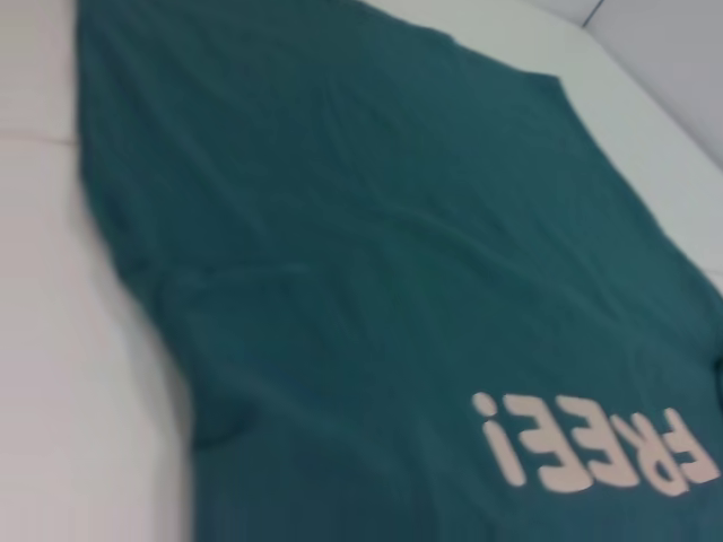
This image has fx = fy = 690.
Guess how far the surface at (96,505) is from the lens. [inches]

8.5

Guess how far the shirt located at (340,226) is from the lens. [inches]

15.3

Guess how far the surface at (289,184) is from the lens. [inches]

15.4

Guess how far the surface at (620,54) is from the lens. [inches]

43.0

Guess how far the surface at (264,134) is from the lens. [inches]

16.4

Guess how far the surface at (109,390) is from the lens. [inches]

9.7

